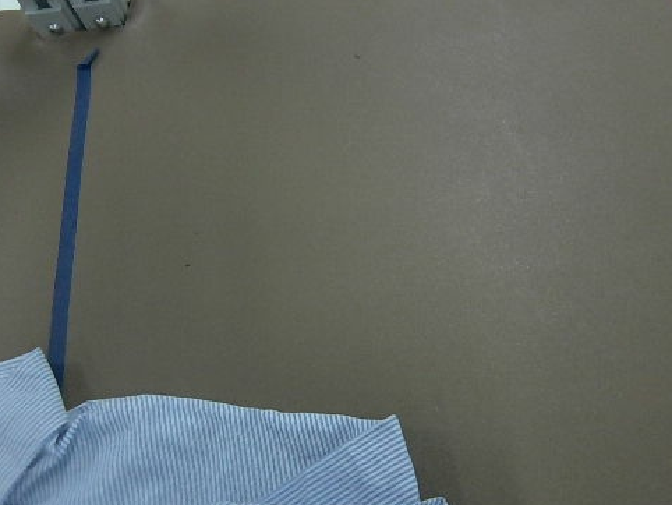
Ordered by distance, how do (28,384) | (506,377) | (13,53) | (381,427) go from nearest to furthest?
(381,427)
(506,377)
(28,384)
(13,53)

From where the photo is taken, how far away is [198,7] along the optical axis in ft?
1.50

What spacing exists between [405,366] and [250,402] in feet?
0.27

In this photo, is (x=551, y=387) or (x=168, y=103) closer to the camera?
(x=551, y=387)

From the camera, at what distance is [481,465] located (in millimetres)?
311

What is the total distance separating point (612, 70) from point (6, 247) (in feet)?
1.26

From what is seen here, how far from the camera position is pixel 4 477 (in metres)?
0.33

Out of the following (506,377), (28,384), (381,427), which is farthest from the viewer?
(28,384)

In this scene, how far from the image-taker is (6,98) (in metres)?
0.44

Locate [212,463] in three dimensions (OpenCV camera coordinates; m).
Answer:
(-0.062, 0.106, 0.323)

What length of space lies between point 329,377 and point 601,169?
196mm

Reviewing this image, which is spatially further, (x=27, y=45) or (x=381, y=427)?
(x=27, y=45)

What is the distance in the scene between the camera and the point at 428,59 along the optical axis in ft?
1.37

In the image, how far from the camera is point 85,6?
0.43 meters

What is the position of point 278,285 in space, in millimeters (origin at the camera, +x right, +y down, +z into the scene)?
(-32, 18, 361)

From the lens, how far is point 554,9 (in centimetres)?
42.2

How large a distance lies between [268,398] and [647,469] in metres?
0.19

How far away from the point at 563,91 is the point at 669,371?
178mm

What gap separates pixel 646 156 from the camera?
1.215 feet

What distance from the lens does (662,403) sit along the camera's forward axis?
0.31 meters

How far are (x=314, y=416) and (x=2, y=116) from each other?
295 mm

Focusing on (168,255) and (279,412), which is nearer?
(279,412)

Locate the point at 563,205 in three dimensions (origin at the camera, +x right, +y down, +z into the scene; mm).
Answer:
(129, -26, 363)
